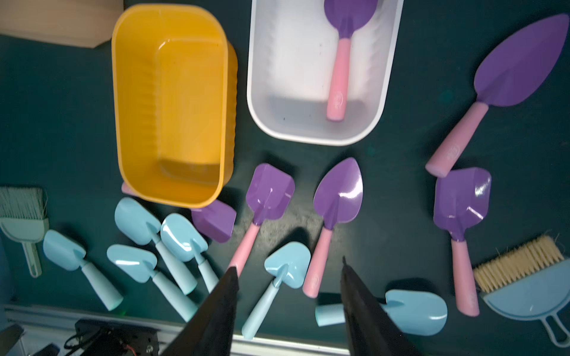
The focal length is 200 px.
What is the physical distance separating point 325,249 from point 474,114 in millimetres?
265

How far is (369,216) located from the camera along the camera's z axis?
318mm

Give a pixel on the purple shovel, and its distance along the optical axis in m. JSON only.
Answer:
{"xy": [342, 58], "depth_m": 0.263}

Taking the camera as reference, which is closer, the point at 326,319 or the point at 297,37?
the point at 297,37

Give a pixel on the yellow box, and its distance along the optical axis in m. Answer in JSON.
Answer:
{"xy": [119, 107], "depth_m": 0.278}

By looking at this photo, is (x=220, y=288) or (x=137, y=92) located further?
(x=137, y=92)

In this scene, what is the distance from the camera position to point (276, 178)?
31.2cm

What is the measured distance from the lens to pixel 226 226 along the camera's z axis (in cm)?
33.9

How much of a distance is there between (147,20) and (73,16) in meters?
0.102

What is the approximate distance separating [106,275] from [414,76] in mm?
661

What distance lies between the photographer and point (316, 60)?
0.289 m

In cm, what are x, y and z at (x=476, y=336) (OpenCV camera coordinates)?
(31.1, 25.5, 32.5)

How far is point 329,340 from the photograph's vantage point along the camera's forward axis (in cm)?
36.7

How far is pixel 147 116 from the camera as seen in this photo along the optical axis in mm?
322

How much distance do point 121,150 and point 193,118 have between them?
109 millimetres

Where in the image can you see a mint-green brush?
[21, 212]

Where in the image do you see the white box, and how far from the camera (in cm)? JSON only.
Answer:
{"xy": [315, 140], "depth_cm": 24.7}

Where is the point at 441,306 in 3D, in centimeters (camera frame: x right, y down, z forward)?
(24.3, 19.9, 31.1)

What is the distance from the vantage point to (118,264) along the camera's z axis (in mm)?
388

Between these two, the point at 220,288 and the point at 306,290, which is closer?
the point at 220,288

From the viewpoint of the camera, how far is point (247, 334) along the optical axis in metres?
0.355
